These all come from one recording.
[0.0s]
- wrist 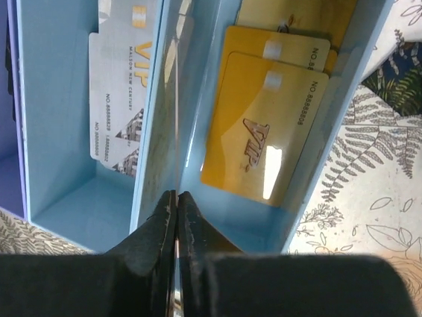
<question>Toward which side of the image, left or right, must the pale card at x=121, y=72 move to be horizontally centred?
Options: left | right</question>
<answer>right</answer>
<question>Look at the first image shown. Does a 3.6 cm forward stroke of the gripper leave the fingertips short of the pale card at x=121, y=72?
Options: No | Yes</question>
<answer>Yes</answer>
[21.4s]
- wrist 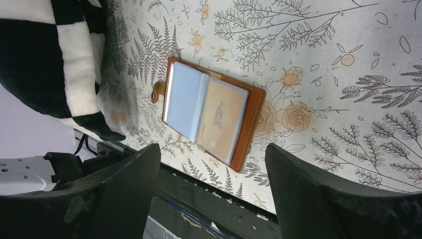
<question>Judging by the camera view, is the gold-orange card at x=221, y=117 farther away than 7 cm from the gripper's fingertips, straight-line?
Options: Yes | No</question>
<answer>Yes</answer>
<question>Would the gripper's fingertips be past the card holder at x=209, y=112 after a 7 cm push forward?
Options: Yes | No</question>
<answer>No</answer>
